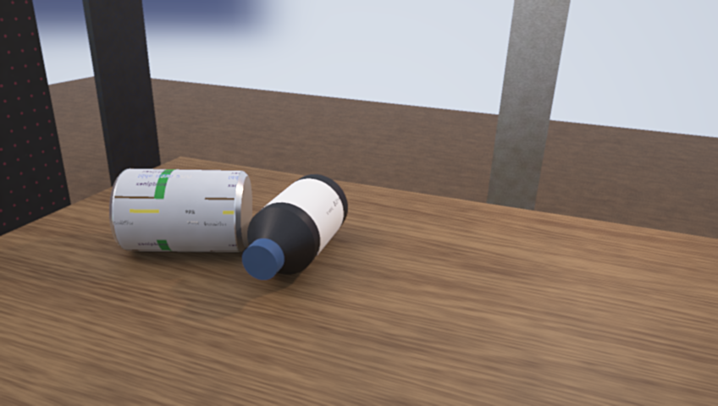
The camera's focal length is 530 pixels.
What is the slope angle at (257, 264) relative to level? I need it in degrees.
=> around 90°
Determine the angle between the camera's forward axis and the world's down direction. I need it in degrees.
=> around 67°
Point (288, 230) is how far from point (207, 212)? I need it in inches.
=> around 3.0 inches
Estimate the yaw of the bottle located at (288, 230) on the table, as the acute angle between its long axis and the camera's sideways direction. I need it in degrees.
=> around 73°
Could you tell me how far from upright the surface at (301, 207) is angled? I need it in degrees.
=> around 65°
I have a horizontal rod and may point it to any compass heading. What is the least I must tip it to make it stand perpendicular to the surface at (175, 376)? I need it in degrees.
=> around 90°
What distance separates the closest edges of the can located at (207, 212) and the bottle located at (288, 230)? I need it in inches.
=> around 0.3 inches
